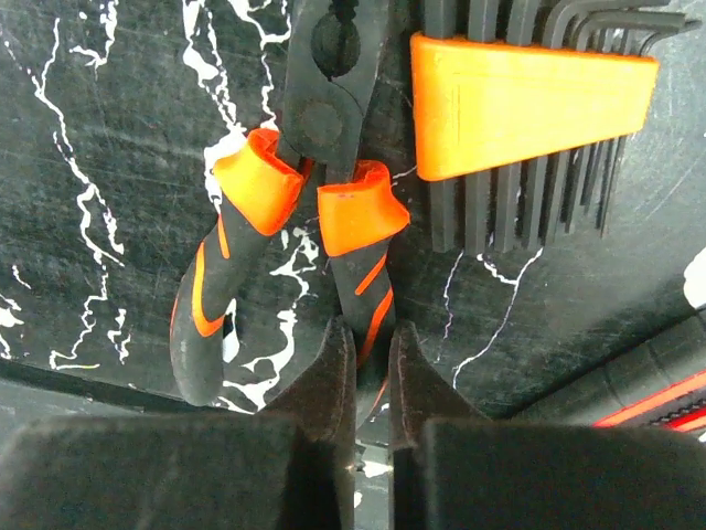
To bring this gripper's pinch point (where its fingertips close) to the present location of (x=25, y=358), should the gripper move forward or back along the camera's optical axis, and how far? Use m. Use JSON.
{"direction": "forward", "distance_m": 0.033}

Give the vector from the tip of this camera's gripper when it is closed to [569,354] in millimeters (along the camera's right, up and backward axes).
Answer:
(69, -10, -1)

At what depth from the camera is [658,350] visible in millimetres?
135

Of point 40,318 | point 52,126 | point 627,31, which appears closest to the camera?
point 627,31

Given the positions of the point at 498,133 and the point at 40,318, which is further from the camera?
the point at 40,318

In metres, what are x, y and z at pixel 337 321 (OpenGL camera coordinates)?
(-0.004, -0.016, -0.139)

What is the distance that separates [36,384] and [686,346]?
0.231m

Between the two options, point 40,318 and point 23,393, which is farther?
point 23,393

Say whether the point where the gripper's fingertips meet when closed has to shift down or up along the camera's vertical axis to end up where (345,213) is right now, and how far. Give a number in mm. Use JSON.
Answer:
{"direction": "up", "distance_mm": 31}

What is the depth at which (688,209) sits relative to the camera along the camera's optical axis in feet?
0.382

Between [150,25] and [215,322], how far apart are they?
2.96 inches

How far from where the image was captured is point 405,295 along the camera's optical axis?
144 mm

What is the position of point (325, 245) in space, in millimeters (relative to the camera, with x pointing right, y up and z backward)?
(-6, 5, -116)

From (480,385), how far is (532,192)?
78 millimetres

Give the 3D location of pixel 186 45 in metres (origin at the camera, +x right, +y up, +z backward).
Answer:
(-0.037, 0.049, -0.110)

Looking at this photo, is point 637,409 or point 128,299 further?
point 128,299

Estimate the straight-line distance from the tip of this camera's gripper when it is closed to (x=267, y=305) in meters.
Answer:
0.029

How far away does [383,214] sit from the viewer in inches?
4.36

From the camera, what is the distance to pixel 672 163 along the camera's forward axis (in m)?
0.110

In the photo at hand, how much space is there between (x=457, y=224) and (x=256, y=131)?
2.16 inches

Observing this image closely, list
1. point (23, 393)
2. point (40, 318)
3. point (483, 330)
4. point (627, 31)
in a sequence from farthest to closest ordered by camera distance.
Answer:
point (23, 393), point (40, 318), point (483, 330), point (627, 31)

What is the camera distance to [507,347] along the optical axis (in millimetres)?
152

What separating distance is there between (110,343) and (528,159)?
0.151m

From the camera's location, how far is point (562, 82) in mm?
95

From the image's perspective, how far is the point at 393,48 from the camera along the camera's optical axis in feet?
0.340

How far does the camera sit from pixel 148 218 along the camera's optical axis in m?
0.139

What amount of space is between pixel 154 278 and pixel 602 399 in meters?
0.144
